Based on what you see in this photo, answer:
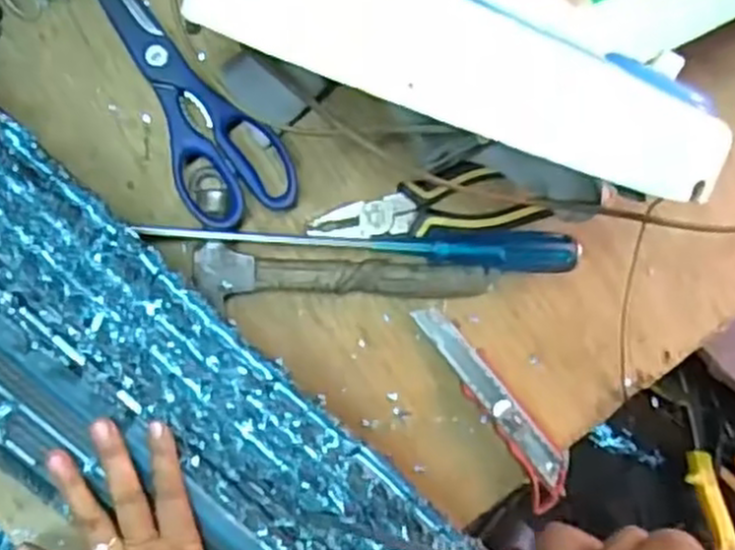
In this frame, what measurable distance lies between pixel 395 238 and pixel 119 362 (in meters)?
0.192

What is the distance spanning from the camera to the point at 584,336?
1.847ft

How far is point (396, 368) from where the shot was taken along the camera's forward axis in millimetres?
540

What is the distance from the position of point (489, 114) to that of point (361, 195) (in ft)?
0.627

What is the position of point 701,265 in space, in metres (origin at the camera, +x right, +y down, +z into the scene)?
(0.240, -0.007, 0.567)

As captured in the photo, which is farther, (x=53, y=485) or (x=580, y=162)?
(x=53, y=485)

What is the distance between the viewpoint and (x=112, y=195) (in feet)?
1.617

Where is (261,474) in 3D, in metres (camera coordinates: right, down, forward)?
(-0.068, 0.129, 0.496)

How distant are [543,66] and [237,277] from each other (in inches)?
9.38

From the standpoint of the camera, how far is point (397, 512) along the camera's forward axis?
507 millimetres

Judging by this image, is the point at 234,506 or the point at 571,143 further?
the point at 234,506

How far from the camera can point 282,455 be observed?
49.0cm

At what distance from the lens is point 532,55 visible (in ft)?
1.116

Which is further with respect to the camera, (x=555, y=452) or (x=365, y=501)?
(x=555, y=452)

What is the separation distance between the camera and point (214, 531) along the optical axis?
1.645ft

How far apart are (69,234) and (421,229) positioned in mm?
221

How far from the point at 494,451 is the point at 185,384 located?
231mm

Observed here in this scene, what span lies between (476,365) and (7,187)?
0.319 metres

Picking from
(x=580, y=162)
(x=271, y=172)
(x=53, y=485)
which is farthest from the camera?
(x=271, y=172)

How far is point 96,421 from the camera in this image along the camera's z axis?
0.462 m

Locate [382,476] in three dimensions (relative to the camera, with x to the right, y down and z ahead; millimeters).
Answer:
(10, 130, 497)

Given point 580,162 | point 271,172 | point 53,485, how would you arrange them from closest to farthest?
point 580,162
point 53,485
point 271,172

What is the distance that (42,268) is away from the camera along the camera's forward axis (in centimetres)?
44.0
